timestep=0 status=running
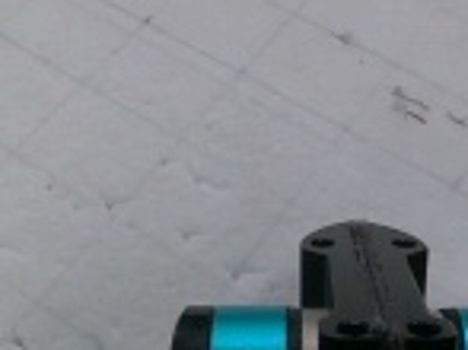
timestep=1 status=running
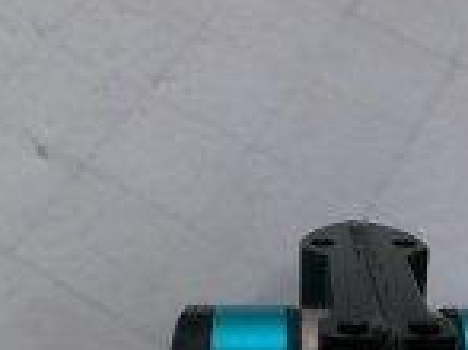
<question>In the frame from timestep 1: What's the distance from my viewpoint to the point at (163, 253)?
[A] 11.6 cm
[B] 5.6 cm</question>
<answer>A</answer>
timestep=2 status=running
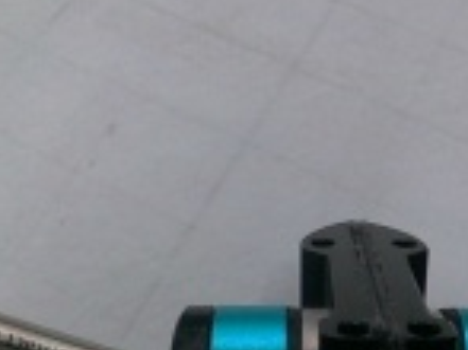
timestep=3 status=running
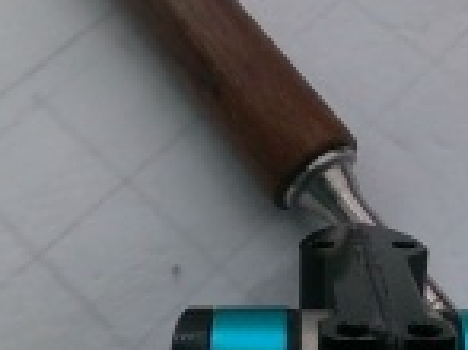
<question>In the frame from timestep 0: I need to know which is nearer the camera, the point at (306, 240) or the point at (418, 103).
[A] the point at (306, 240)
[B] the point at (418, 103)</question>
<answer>A</answer>
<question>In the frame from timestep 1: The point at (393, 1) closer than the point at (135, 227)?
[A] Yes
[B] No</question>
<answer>B</answer>
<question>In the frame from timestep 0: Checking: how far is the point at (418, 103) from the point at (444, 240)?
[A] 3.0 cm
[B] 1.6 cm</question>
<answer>A</answer>
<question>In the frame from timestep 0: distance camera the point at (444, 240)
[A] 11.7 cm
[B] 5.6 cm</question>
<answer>A</answer>
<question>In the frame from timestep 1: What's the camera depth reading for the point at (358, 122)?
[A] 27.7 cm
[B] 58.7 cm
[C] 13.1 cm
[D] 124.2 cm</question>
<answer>C</answer>
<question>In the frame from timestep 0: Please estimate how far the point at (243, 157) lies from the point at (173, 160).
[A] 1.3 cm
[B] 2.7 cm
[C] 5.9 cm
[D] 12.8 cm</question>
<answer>A</answer>
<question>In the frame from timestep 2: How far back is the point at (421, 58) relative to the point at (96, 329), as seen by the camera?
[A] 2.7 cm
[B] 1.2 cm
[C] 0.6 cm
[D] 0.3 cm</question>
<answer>A</answer>
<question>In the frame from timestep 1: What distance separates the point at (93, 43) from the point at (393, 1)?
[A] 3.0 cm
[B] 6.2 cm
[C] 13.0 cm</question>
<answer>B</answer>
